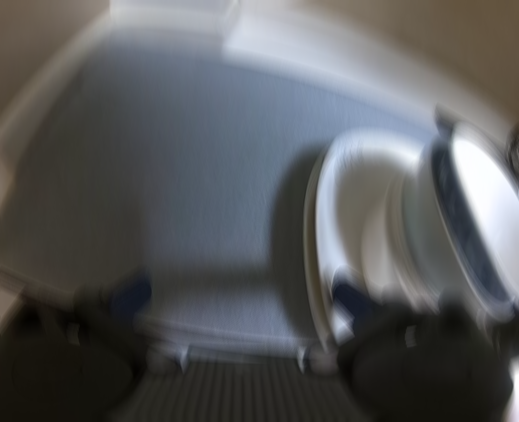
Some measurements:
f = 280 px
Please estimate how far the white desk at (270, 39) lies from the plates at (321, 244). ~34.3 centimetres
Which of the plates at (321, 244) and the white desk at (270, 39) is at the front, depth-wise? the plates
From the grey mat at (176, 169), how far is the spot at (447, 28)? I'd say 50.0 centimetres.
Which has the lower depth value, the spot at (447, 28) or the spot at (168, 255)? The spot at (168, 255) is nearer.
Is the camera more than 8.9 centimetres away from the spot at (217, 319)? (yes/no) yes
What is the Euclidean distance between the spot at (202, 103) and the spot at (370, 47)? I get 31.9 centimetres.
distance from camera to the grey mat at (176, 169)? I'd say 21.6 centimetres.
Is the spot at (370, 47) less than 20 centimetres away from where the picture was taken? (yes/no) no
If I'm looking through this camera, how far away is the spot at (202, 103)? Around 25.6 centimetres.
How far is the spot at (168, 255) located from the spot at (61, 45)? They're about 24.1 centimetres apart.
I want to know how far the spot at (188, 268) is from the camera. 18.1 centimetres or so.
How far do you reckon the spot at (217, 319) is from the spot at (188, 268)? About 3.9 centimetres, straight-line.
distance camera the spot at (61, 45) Around 19.2 centimetres.
